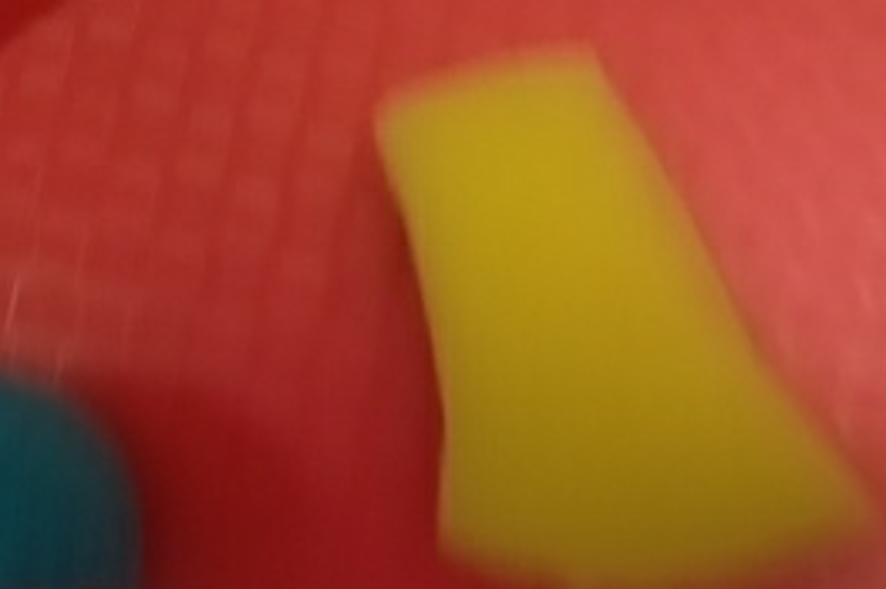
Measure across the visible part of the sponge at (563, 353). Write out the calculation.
Physical size ~ 3.2 cm
Endpoints: (443, 427), (715, 260)
Size in the image = sqrt((715 - 443)**2 + (427 - 260)**2) = 319 px
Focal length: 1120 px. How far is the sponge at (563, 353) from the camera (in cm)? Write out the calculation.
Distance = focal length * physical size / size in the image = 1120 * 3.2 / 319 = 11.2 cm
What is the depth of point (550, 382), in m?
0.108
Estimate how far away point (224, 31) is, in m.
0.142
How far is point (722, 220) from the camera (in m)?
0.138
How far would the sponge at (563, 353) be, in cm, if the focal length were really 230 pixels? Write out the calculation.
Distance = focal length * physical size / size in the image = 230 * 3.2 / 319 = 2.3 cm
